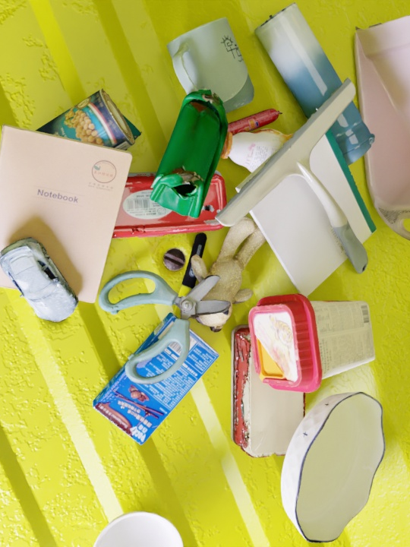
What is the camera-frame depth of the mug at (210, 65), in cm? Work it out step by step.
Edge pixels: (194, 28), (230, 112)
Actual size parallel to the image plane ≈ 11.3 cm
Size in pixels = √((230 − 194)² + (112 − 28)²) = 91 px
Focal length ≈ 700 px
Depth = focal length × actual size / size in pixels = 700 × 11.3 / 91 = 86.9 cm
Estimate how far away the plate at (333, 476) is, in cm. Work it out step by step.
Edge pixels: (362, 392), (310, 542)
Actual size parallel to the image plane ≈ 21.2 cm
Size in pixels = √((362 − 310)² + (542 − 392)²) = 159 px
Depth = focal length × actual size / size in pixels = 700 × 21.2 / 159 = 93.3 cm
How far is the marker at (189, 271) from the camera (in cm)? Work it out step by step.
Edge pixels: (202, 232), (188, 291)
Actual size parallel to the image plane ≈ 8.0 cm
Size in pixels = √((202 − 188)² + (291 − 232)²) = 61 px
Depth = focal length × actual size / size in pixels = 700 × 8.0 / 61 = 91.8 cm
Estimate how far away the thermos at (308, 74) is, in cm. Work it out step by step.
Edge pixels: (272, 15), (358, 158)
Actual size parallel to the image plane ≈ 22.2 cm
Size in pixels = √((358 − 272)² + (158 − 15)²) = 167 px
Depth = focal length × actual size / size in pixels = 700 × 22.2 / 167 = 93.1 cm
